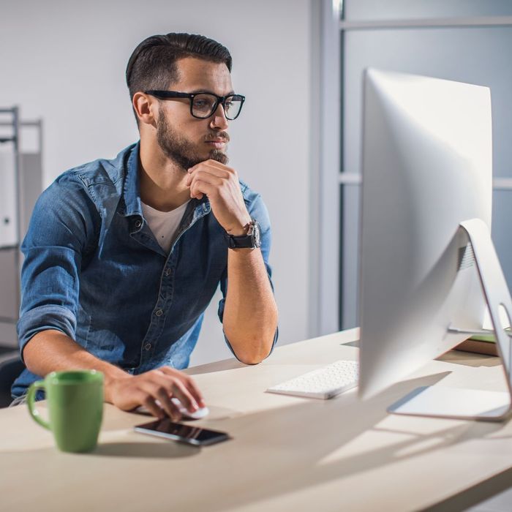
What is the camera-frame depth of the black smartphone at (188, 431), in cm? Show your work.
Opposite edges: (141, 424), (222, 442)
Real size parallel to the image plane ≈ 13.0 cm
Apparent size = √((222 - 141)² + (442 - 424)²) = 83 px
Focal length ≈ 1170 px
Depth = focal length · real size / apparent size = 1170 · 13.0 / 83 = 183.3 cm
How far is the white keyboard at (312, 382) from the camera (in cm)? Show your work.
Opposite edges: (270, 393), (356, 361)
Real size parallel to the image plane ≈ 16.8 cm
Apparent size = √((356 - 270)² + (393 - 361)²) = 92 px
Depth = focal length · real size / apparent size = 1170 · 16.8 / 92 = 213.7 cm
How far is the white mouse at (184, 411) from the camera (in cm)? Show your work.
Opposite edges: (171, 400), (209, 411)
Real size parallel to the image plane ≈ 6.4 cm
Apparent size = √((209 - 171)² + (411 - 400)²) = 40 px
Depth = focal length · real size / apparent size = 1170 · 6.4 / 40 = 187.2 cm
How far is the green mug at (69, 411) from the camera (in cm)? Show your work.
Opposite edges: (67, 371), (67, 452)
Real size parallel to the image plane ≈ 12.3 cm
Apparent size = 452 - 371 = 81 px
Depth = focal length · real size / apparent size = 1170 · 12.3 / 81 = 177.7 cm
